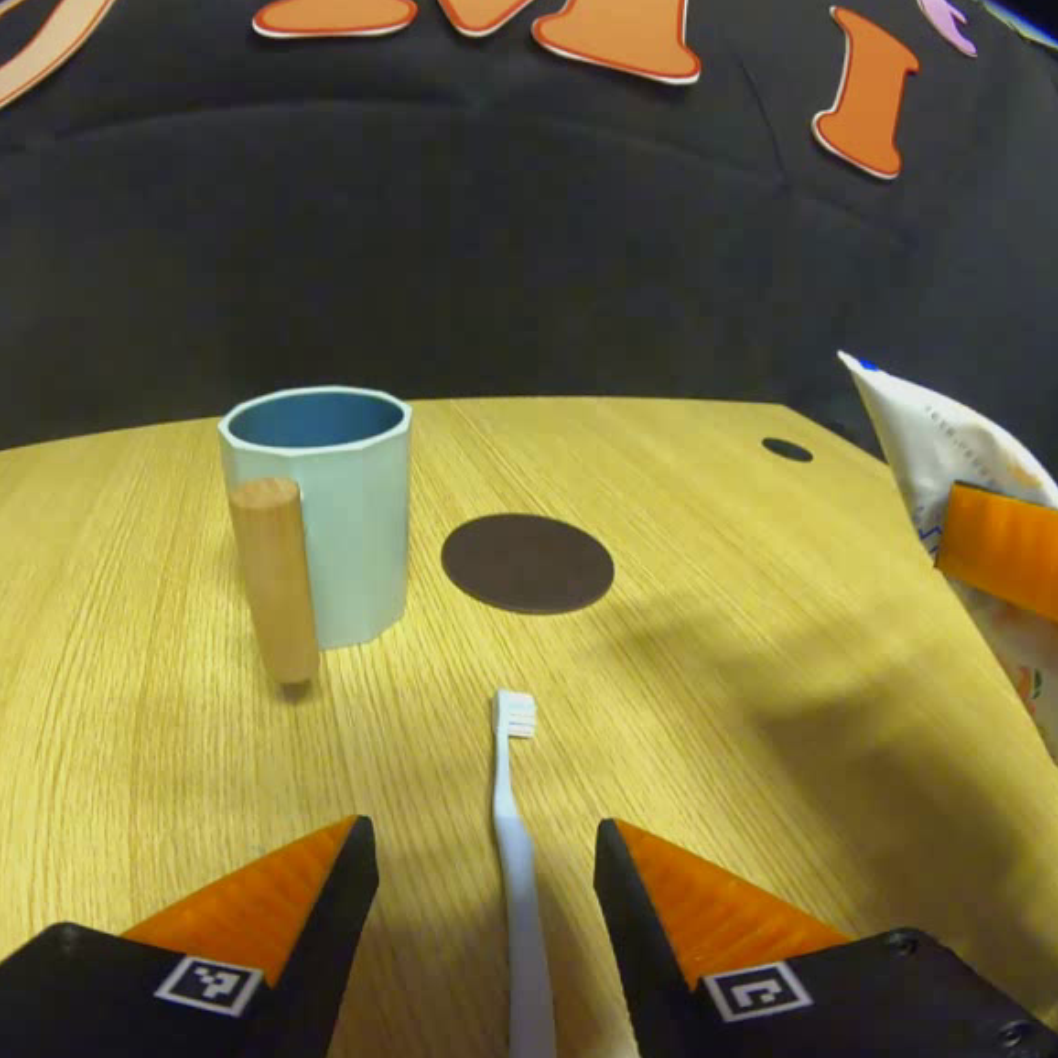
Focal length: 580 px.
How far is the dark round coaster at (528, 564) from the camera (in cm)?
25.3
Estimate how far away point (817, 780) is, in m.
0.16
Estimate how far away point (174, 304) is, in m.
0.27
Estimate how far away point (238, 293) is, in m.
0.28
